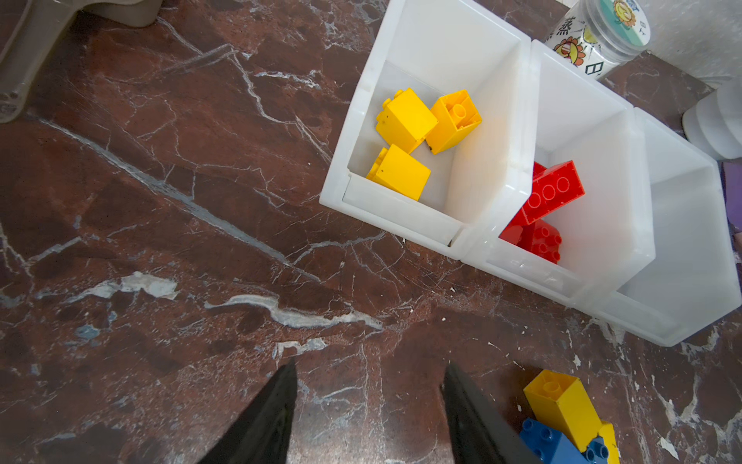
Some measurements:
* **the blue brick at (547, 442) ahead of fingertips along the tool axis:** 5cm
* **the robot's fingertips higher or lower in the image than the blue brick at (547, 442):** higher
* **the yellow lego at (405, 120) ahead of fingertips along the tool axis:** 17cm
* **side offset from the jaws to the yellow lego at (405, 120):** 3cm right
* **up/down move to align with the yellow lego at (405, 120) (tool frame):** 7cm up
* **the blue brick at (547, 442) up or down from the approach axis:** down
